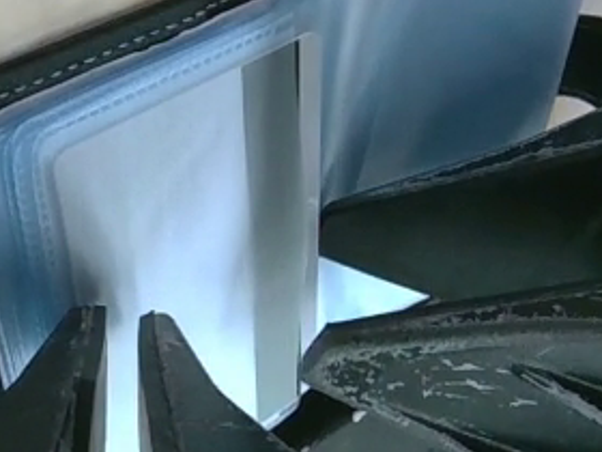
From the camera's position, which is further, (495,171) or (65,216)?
(495,171)

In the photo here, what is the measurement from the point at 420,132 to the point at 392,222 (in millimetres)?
20

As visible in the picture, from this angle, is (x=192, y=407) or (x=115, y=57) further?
(x=115, y=57)

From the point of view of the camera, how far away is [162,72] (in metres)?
0.137

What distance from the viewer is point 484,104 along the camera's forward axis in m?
0.201

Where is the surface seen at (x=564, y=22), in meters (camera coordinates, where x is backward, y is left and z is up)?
(-0.203, -0.052, 0.042)

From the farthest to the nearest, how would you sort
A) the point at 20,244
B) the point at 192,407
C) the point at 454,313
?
the point at 454,313 > the point at 20,244 > the point at 192,407

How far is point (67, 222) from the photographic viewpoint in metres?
0.135

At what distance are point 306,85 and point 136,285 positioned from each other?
0.044 meters

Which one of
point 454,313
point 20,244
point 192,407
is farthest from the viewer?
point 454,313

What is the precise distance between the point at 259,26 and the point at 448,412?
7.5 cm

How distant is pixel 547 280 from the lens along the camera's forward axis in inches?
7.47

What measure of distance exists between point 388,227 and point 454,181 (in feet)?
0.050

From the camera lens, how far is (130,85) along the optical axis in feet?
0.438

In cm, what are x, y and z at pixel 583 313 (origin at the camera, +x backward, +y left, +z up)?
(-15.4, -4.2, -1.3)

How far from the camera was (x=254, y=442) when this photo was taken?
0.094m

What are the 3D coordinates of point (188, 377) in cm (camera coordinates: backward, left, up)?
(-11.4, 1.4, -1.9)

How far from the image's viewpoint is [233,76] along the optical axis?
14.8cm

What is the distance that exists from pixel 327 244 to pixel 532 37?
59 mm

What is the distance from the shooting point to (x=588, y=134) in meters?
0.179

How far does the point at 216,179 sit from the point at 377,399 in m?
0.050

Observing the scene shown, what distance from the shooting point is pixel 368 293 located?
0.205m

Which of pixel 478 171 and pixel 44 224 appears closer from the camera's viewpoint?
pixel 44 224
